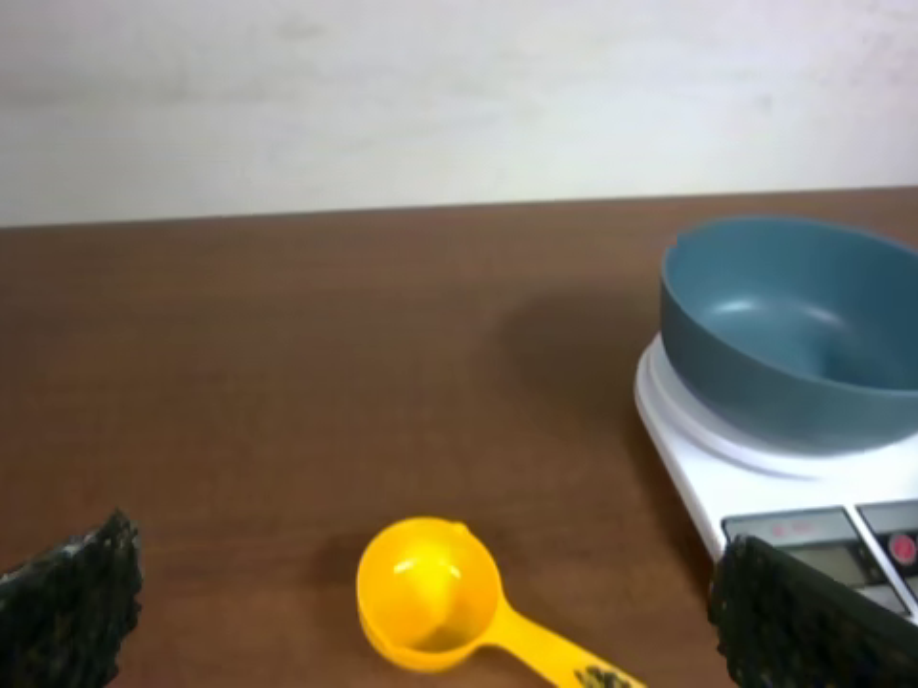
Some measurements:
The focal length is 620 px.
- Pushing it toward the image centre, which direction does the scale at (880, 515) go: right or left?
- left
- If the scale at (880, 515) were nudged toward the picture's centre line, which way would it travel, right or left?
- left
